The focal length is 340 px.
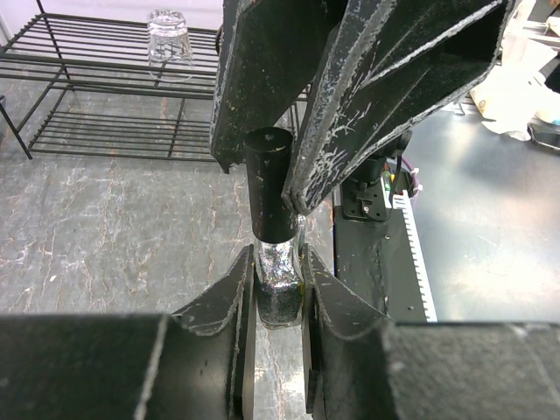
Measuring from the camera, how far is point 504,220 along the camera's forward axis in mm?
570

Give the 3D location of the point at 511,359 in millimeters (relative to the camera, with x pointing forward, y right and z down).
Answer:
(33, 22, 14)

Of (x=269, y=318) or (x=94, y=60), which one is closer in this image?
(x=269, y=318)

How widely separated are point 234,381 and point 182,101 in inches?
26.07

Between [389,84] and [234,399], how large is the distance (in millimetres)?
95

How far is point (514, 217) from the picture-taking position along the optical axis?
57.7 centimetres

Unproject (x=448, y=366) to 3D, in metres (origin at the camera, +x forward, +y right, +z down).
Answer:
(0.032, 0.016, 0.015)

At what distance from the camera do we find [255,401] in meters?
0.357

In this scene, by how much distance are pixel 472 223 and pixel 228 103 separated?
0.555 m

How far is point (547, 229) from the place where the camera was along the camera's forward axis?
56.8 cm

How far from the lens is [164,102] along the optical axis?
660mm

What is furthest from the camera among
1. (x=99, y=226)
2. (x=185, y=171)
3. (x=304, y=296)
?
(x=185, y=171)

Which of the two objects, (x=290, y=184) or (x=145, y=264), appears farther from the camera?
(x=145, y=264)

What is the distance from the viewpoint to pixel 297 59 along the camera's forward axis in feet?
0.398

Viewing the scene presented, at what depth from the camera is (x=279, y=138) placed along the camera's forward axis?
0.325 feet

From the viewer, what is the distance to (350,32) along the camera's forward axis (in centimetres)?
8.0

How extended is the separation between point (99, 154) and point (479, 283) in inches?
24.12

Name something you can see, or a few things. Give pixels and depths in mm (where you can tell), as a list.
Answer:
- wire rack [105, 131]
- glass [169, 39]
- small bottle [278, 287]: 113 mm
